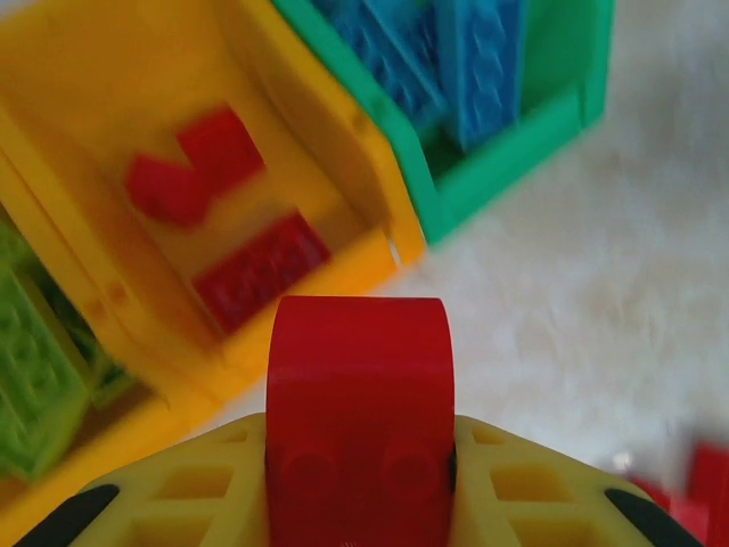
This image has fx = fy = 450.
As seen in the photo, which lies farther from the camera: the spot at (x=160, y=205) or the red lego seen at (x=359, y=388)?
The spot at (x=160, y=205).
As seen in the photo, which lies farther from the camera: the spot at (x=437, y=333) or the spot at (x=649, y=494)?
The spot at (x=649, y=494).
As seen in the photo, which lies farther from the camera: the green container seen at (x=513, y=137) or the spot at (x=420, y=460)?
The green container seen at (x=513, y=137).
